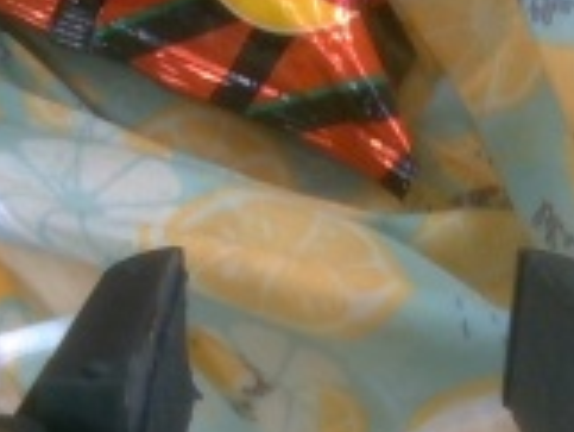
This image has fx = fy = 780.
[request] Measure how far the spot at pixel (x=55, y=233) and the spot at pixel (x=354, y=401) are from each other. Use cm. Roughly is fine. Leave out the unit.
[reply] 7
[request] Tell me the distance between the camera and the spot at pixel (x=30, y=308). Use cm. Roughly is fine. Leave out the unit.
[reply] 18
[request] What's the distance from my viewpoint to the spot at pixel (x=30, y=41) (cm)? Roughly is fine. Leave out the unit.
[reply] 21
